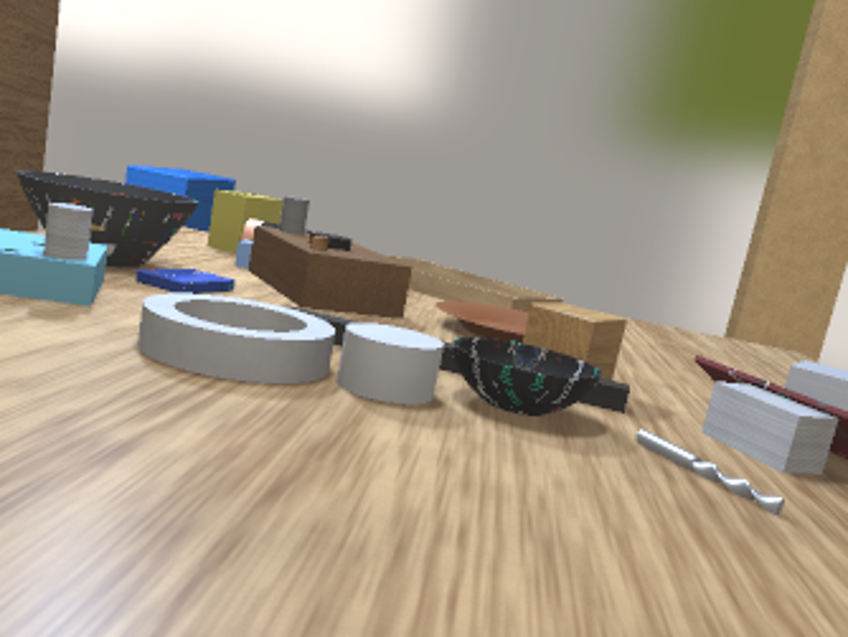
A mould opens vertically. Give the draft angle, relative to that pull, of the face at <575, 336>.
0 deg
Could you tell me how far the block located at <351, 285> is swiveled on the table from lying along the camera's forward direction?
28 deg
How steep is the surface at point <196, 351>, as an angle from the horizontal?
90 deg
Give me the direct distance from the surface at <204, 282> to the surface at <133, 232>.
8 cm
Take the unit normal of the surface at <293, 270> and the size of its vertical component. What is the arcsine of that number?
1 deg
